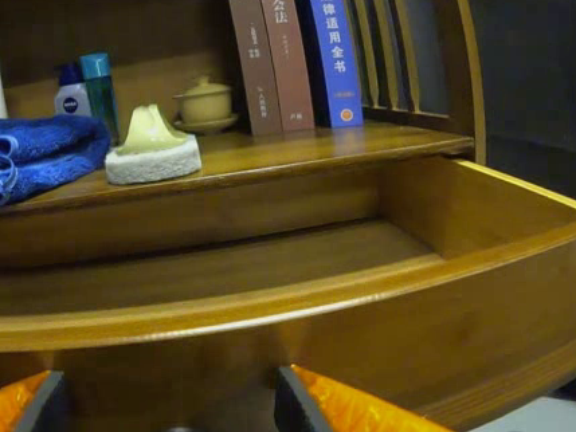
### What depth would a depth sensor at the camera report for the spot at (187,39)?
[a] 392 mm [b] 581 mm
b

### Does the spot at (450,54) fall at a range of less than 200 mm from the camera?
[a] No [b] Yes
a

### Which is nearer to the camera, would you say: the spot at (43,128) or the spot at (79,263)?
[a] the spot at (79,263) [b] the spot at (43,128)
b

